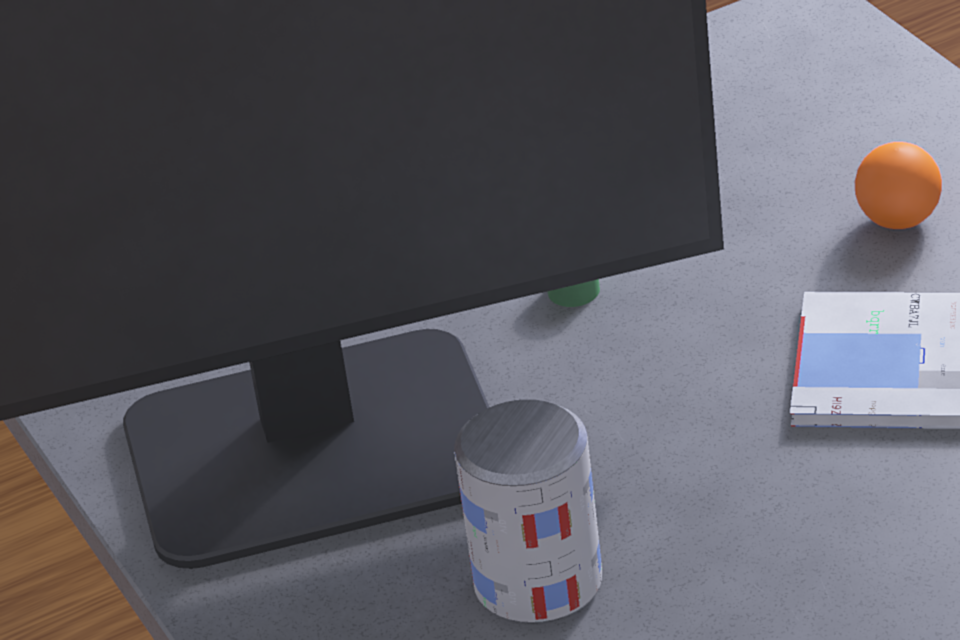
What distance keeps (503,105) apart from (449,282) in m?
0.123

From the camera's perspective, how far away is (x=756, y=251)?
1.998 meters

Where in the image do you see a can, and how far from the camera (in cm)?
(529, 510), 167.9 cm

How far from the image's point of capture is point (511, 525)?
1.686 meters

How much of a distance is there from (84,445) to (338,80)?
1.067 ft

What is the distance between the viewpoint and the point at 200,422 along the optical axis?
190.0 centimetres

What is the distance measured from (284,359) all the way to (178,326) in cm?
7.7

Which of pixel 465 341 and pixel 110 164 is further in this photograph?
pixel 465 341

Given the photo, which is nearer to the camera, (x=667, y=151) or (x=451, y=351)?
(x=667, y=151)

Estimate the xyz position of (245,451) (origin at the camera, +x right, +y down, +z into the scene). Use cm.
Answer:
(-14.4, 8.0, 187.2)

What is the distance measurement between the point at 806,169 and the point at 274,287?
44.2cm

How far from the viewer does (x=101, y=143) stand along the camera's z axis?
5.629 ft

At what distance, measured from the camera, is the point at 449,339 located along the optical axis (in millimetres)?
1941

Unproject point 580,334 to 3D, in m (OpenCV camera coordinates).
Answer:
(0.064, 0.009, 1.947)

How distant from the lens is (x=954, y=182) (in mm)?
2037

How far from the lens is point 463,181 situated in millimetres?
1790

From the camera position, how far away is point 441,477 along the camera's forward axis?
6.009 feet

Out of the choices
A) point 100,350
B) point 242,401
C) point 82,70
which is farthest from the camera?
point 242,401
